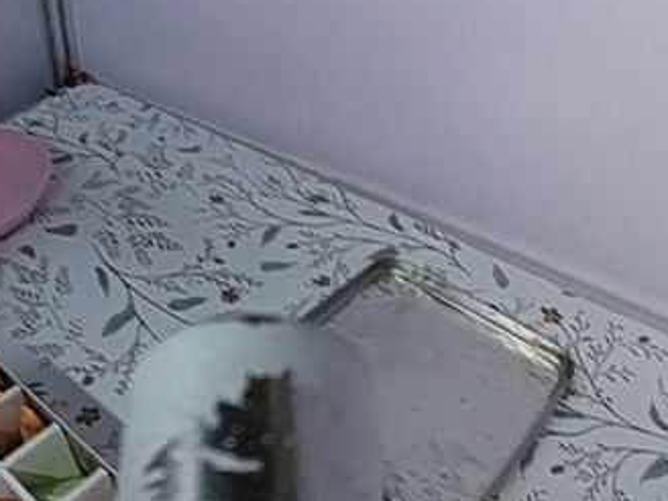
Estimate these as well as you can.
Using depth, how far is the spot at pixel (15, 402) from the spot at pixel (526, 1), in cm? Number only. 45.0
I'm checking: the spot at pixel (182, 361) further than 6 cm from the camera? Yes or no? yes
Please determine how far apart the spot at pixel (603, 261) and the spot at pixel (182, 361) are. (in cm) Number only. 54.7
